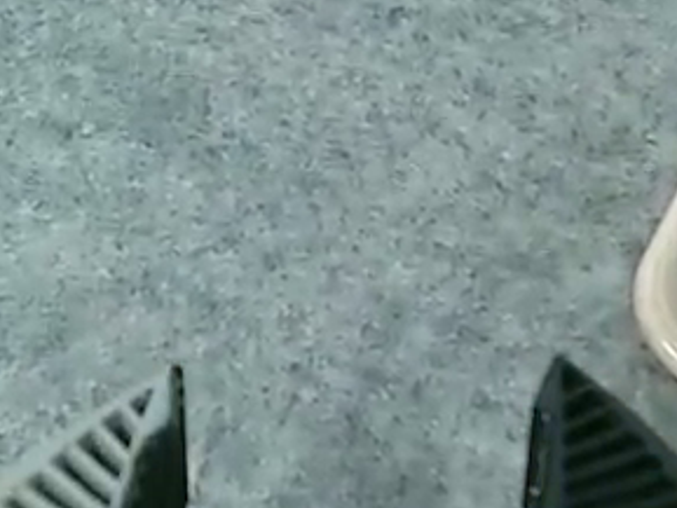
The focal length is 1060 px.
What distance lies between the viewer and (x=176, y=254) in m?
0.155

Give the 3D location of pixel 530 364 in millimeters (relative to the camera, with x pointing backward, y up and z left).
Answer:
(-155, -16, -27)

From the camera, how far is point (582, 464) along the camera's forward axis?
4.37 inches

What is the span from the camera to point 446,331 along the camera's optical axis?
15.6cm

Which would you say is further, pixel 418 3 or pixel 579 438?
pixel 418 3

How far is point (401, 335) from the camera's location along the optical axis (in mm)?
155

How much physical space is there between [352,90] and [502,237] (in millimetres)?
33

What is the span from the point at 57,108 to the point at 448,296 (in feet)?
0.216

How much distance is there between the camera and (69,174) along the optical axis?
0.158 metres

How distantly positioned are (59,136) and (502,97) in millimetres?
69

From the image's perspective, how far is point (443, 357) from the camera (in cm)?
15.5

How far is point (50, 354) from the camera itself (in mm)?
149

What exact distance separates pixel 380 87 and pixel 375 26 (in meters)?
0.011

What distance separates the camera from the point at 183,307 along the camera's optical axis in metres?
0.153

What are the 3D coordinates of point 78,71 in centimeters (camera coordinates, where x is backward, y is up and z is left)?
(-16.3, 2.9, 4.1)

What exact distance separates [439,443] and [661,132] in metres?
0.061

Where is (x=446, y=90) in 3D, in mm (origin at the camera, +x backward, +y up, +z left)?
(-168, 26, -17)

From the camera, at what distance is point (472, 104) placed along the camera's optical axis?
168 mm

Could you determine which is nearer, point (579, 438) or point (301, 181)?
point (579, 438)

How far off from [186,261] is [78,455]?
5.4 cm
